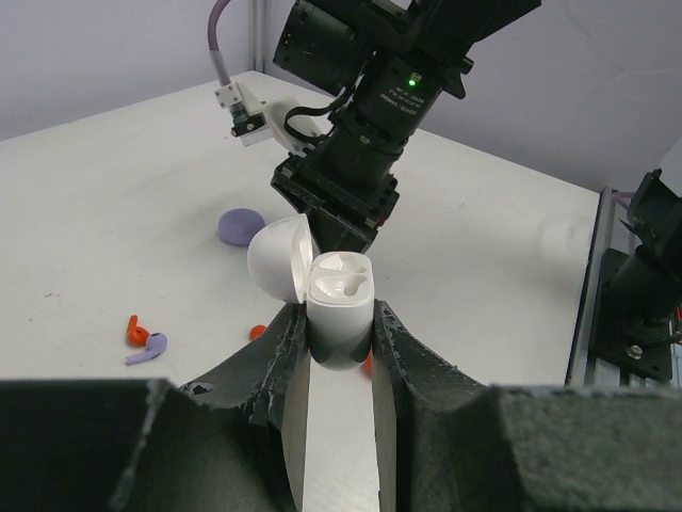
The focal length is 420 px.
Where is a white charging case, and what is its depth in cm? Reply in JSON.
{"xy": [335, 283], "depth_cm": 12.9}
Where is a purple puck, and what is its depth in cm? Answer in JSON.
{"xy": [240, 224], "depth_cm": 43.7}
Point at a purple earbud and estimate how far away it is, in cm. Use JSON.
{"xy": [157, 341], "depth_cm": 32.5}
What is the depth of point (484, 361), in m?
0.37
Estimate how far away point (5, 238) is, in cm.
39.8
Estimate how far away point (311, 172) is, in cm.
33.5
